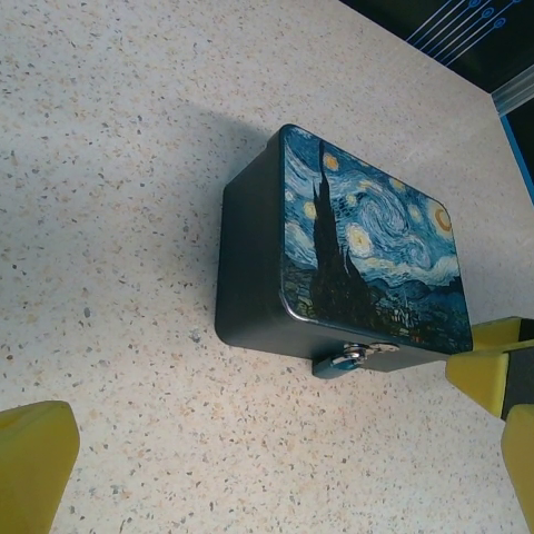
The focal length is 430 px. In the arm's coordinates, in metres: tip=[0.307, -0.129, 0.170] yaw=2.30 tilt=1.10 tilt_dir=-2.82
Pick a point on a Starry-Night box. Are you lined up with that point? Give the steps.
Starry-Night box: pixel (338, 255)
Where the gripper would land if lowered vertically: (84, 459)
Offset right in the image ≈ 0.099 m
Offset up in the image ≈ 0.113 m
Image right, in the arm's axes = (cos(yaw), sin(yaw)) = (cos(2.30), sin(2.30)) = (-0.666, 0.746)
Image up, in the arm's axes = (-sin(yaw), cos(yaw)) = (-0.746, -0.666)
Move = offset right × image right + offset up × image up = 0.099 × (-0.666, 0.746) + 0.113 × (-0.746, -0.666) = (-0.150, -0.001) m
Goal = tip + move = (0.307, -0.129) + (-0.150, -0.001) = (0.157, -0.130) m
Distance to move = √((-0.150)² + (-0.001)²) = 0.150 m
Lined up (within 0.02 m)? 0.150 ≥ 0.02, so no
